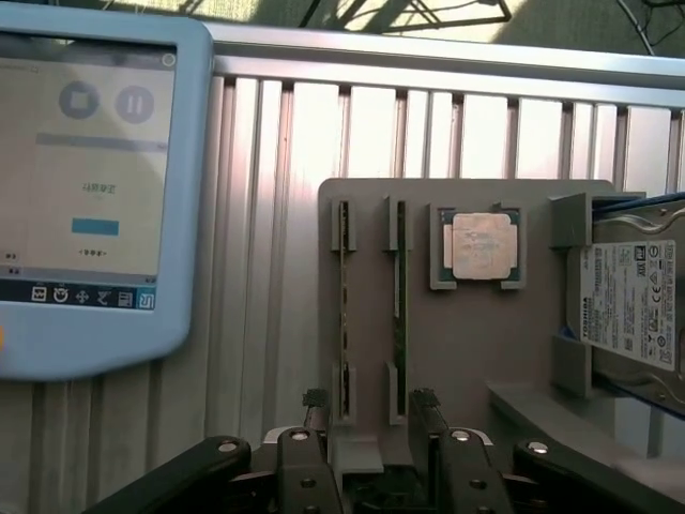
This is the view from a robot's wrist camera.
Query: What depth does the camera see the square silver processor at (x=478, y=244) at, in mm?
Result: about 274 mm
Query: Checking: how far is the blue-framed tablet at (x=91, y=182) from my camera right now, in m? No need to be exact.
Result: about 0.25 m
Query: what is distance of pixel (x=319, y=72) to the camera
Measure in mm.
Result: about 290 mm
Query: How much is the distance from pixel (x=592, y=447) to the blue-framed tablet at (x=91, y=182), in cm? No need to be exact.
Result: about 30 cm
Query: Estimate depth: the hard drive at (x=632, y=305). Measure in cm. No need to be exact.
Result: about 22 cm
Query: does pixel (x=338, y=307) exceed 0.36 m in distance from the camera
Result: no
